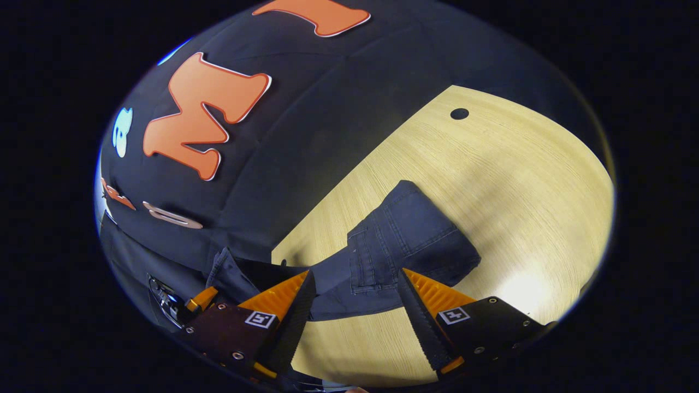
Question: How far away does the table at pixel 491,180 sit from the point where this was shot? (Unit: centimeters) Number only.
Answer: 23.4

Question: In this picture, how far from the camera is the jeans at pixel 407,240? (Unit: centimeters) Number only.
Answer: 27.0

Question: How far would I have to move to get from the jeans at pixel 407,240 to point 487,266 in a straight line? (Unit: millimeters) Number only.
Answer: 146

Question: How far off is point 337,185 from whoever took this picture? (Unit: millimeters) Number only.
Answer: 604

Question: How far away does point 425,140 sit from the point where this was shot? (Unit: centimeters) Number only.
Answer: 40.5

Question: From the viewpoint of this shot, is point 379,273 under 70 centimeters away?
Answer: yep

